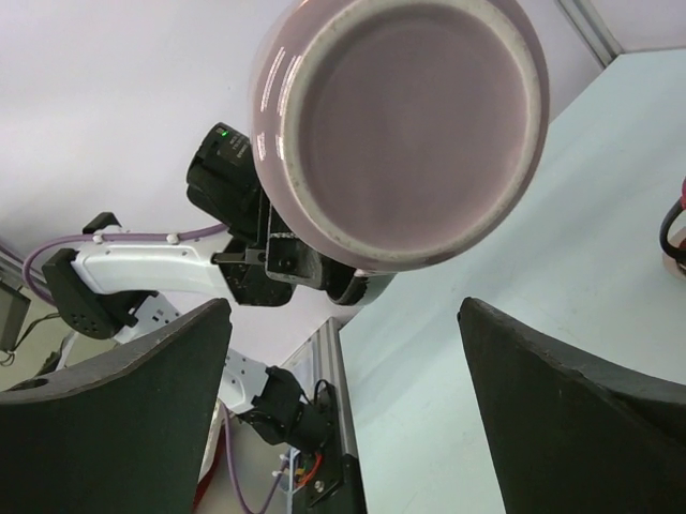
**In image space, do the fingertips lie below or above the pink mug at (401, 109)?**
Below.

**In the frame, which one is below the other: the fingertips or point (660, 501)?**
Point (660, 501).

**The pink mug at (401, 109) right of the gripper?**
Yes.

